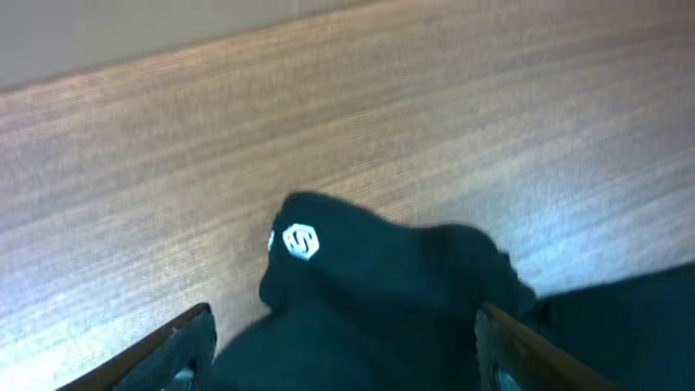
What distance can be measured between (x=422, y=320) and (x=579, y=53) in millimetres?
262

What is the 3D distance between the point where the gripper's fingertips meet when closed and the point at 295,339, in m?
0.10

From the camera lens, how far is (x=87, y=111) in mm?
227

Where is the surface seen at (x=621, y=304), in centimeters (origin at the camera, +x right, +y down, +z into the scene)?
(16.9, 6.7, 21.6)

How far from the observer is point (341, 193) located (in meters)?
0.23

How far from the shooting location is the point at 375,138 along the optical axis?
0.24m

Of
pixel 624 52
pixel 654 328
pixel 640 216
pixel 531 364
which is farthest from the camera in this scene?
pixel 624 52

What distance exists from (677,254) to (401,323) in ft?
0.65

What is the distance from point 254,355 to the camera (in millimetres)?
178

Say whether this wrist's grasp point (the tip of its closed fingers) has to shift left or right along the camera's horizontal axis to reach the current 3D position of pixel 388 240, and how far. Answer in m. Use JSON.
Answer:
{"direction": "right", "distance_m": 0.024}

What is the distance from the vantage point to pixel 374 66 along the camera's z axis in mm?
265

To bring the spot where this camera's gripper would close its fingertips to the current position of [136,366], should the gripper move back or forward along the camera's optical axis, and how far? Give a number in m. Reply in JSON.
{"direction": "back", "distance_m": 0.033}

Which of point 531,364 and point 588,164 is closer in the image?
point 531,364

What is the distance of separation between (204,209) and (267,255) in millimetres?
49

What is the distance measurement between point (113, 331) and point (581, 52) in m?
0.39

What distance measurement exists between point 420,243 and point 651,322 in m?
0.15

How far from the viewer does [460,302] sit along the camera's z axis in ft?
0.64

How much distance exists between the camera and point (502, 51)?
284 mm

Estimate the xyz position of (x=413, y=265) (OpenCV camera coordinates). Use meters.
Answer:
(0.036, 0.039, 0.198)

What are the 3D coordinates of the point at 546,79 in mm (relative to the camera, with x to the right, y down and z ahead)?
(158, -93, 278)

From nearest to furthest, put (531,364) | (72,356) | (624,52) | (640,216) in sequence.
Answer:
(531,364) < (72,356) < (640,216) < (624,52)

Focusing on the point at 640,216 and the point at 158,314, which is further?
the point at 640,216

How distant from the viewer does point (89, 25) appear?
0.21 metres

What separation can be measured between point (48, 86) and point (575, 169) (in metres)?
0.36

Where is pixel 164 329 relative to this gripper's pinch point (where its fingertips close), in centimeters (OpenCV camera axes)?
(-3.9, -0.5, -1.9)

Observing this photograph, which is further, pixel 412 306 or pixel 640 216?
pixel 640 216

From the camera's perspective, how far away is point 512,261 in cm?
22.0
